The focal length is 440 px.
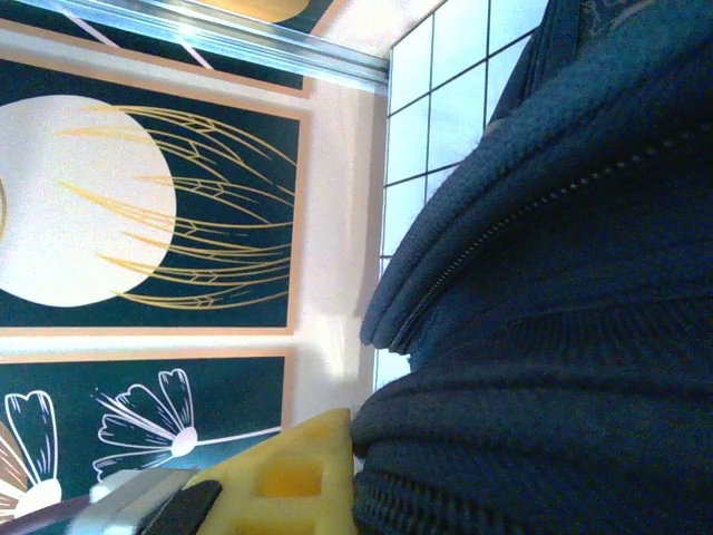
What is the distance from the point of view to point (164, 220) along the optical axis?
0.576 meters

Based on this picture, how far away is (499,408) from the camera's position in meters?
0.070

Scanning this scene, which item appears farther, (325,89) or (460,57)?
(325,89)

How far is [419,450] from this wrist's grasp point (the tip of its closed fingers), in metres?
0.023

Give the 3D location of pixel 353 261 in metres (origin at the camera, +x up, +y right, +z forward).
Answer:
(0.017, -0.004, 0.693)

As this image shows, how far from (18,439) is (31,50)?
45.5 cm

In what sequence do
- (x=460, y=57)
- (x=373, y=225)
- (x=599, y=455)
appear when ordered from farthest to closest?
(x=373, y=225)
(x=460, y=57)
(x=599, y=455)

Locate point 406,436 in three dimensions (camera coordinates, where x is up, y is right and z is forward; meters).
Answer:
(-0.029, 0.009, 0.078)

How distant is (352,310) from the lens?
69.5 centimetres

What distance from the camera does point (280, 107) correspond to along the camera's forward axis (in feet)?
2.090

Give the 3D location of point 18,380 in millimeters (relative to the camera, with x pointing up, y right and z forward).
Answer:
(-127, -397, 512)

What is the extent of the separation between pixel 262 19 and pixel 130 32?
166 mm

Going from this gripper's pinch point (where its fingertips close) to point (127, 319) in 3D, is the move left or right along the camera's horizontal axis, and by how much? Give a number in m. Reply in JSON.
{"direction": "left", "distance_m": 0.295}

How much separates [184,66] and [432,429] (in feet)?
2.078

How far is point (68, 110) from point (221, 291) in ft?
0.937

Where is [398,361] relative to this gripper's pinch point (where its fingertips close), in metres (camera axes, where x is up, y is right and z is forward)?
(-0.082, 0.053, 0.479)

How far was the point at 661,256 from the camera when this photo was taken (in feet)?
0.252

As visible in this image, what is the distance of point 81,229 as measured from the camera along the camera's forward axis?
536 millimetres

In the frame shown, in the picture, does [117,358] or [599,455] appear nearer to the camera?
[599,455]

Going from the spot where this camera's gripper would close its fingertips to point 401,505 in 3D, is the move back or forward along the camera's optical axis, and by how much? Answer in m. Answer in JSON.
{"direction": "back", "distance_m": 0.036}

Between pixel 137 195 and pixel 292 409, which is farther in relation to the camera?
pixel 292 409

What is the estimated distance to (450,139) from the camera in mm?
494

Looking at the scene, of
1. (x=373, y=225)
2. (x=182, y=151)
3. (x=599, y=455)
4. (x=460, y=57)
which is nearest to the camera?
(x=599, y=455)

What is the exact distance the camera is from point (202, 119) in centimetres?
59.2

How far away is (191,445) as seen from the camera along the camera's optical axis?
0.599 m

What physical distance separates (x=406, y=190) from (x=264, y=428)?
397mm

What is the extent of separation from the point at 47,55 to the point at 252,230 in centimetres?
31.3
